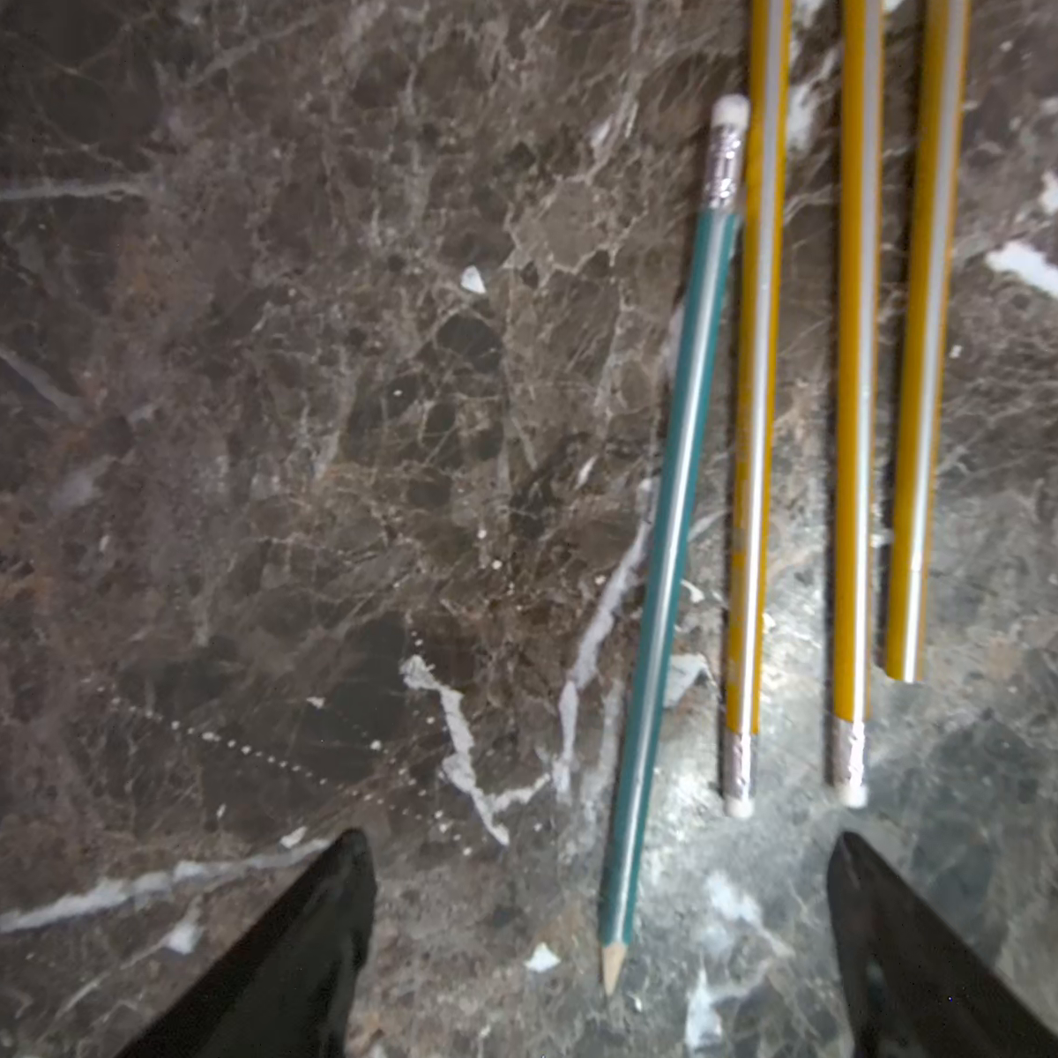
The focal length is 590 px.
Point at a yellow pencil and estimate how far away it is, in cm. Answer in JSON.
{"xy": [908, 589], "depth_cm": 12.8}
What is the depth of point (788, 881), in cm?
14.2
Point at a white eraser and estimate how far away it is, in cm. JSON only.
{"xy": [732, 112], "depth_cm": 11.6}
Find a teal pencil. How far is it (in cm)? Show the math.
Position in the image: (719, 211)
Edges: (604, 990), (736, 96)
Size in the image = √((736 − 604)² + (990 − 96)²) = 904 px
True size ≈ 18.7 cm
Depth = focal length × true size ÷ size in the image = 590 × 18.7 ÷ 904 = 12.2 cm
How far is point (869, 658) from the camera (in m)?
0.130
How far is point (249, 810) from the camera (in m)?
0.136
